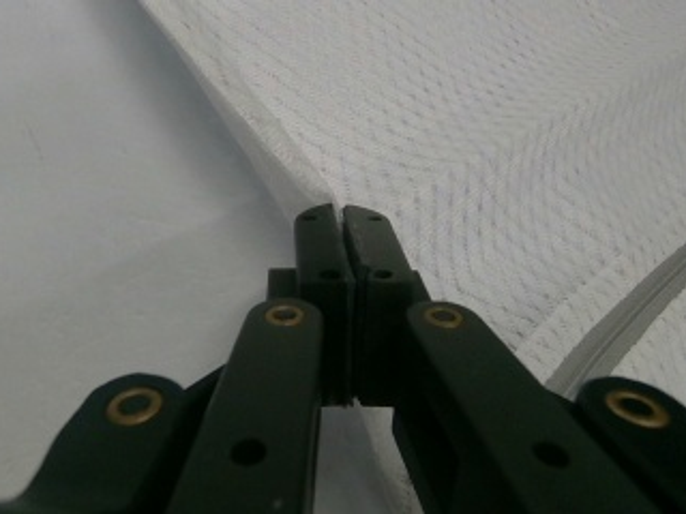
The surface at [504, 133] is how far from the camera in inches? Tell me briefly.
Roughly 6.6 in.
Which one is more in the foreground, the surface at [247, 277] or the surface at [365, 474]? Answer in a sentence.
The surface at [365, 474] is nearer.
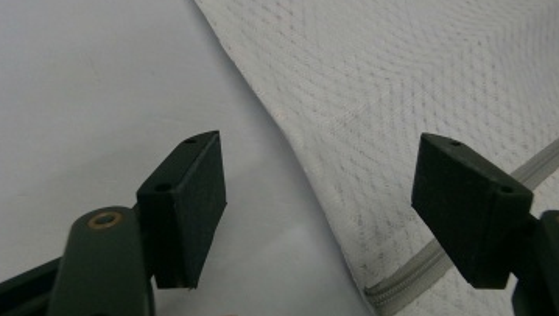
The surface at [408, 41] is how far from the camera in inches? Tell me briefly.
Roughly 6.6 in.
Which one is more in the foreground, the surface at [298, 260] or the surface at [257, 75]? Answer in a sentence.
The surface at [298, 260] is nearer.
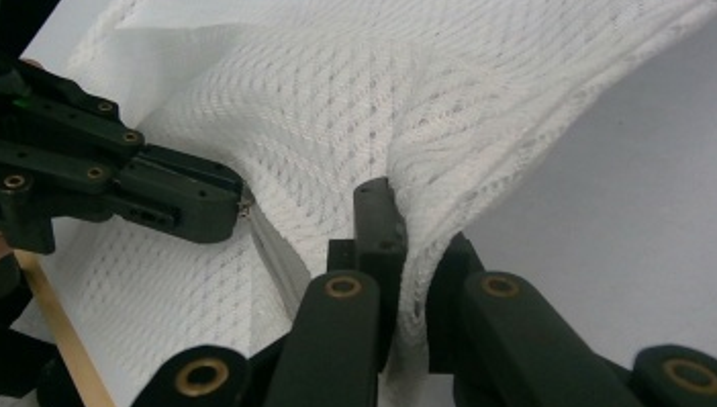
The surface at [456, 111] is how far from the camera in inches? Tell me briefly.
Roughly 4.7 in.
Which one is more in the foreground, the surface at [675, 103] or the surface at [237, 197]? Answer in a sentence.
The surface at [675, 103] is nearer.
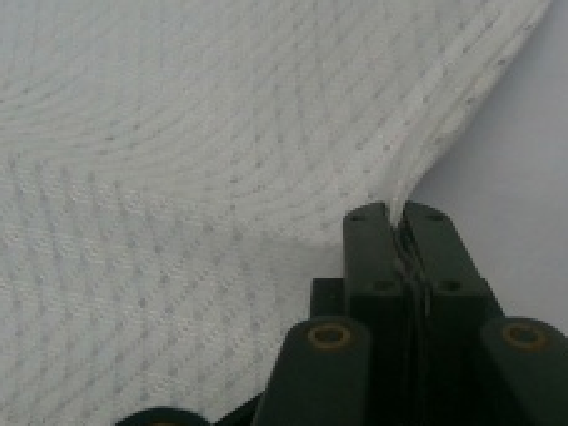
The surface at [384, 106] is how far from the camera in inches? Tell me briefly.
Roughly 5.1 in.
